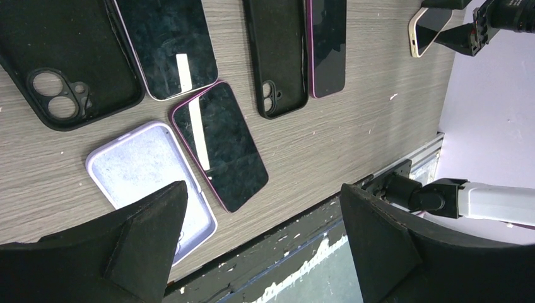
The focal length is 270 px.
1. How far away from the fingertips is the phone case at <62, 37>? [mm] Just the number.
175
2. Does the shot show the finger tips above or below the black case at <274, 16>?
Below
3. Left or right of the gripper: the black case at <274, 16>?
right
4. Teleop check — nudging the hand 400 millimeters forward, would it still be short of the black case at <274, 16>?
No
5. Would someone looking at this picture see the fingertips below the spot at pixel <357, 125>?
Yes
